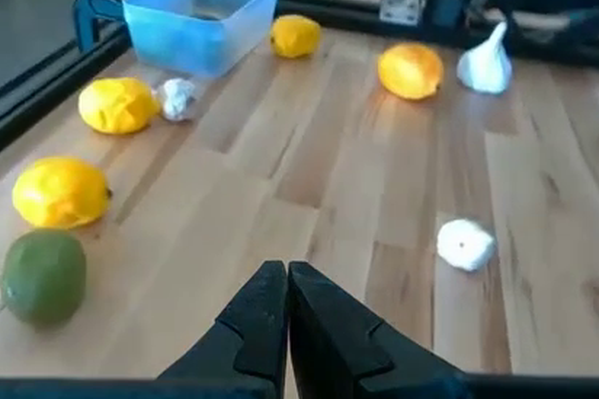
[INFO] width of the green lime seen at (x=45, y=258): 4.5 centimeters.
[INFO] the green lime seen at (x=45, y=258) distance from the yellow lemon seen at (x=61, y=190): 5.9 centimeters.
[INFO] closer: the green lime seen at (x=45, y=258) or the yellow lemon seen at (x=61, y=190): The green lime.
